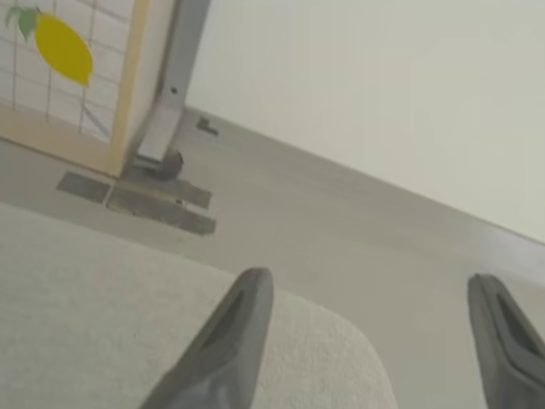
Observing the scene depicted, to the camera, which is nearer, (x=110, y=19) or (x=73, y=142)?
(x=110, y=19)

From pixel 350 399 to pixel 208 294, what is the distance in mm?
120

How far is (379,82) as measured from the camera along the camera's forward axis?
2.985 feet

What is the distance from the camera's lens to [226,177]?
990 mm

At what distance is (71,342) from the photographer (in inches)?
11.00

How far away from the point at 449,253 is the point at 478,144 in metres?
0.249

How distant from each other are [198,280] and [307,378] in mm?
98

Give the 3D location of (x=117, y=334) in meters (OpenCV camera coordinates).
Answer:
(-0.086, 0.074, 0.293)

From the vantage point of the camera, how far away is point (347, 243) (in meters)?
0.981

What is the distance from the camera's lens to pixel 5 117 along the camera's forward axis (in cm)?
84.3

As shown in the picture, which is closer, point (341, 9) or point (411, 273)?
point (341, 9)

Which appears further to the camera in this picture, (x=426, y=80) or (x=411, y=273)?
(x=411, y=273)

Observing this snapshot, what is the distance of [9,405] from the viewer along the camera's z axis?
0.245 metres

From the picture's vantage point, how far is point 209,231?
2.888 ft

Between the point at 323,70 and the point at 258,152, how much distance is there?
0.253m

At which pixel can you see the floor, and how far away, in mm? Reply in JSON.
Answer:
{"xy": [330, 209], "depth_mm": 1038}

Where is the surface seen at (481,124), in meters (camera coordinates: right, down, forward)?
(0.410, -0.159, 0.945)

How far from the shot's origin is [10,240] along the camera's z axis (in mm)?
316
